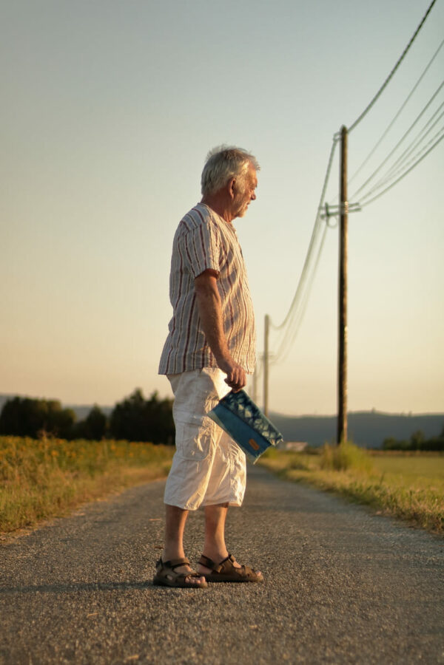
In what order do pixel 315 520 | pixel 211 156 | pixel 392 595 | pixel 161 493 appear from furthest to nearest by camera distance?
pixel 161 493, pixel 315 520, pixel 211 156, pixel 392 595

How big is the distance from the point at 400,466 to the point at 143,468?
1217 cm

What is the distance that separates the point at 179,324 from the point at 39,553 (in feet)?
5.46

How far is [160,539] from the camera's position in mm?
4387

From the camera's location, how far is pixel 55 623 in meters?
2.37

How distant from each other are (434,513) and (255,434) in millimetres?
2588

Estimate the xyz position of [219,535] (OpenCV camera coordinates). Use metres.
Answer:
(-0.01, 0.98, 3.23)

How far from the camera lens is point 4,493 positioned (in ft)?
17.6

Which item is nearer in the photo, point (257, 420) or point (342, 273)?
point (257, 420)

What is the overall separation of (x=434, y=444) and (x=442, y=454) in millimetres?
13289

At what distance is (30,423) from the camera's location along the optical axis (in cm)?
5875

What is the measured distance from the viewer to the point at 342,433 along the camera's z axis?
15.3 meters

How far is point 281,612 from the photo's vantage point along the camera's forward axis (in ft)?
8.34

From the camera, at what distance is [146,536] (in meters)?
4.55

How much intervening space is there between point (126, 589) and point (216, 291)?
1380mm

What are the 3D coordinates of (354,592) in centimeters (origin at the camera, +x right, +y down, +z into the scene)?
(57, 112, 288)

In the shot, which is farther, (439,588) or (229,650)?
(439,588)

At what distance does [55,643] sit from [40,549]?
6.33ft

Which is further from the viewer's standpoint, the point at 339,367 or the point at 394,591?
the point at 339,367

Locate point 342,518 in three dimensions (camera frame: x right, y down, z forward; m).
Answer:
(1.04, 1.61, 5.77)

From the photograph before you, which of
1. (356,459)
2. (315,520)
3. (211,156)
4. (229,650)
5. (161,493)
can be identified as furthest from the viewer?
(356,459)

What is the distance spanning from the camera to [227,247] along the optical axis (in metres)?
3.27

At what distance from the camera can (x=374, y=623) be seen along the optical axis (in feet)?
7.93
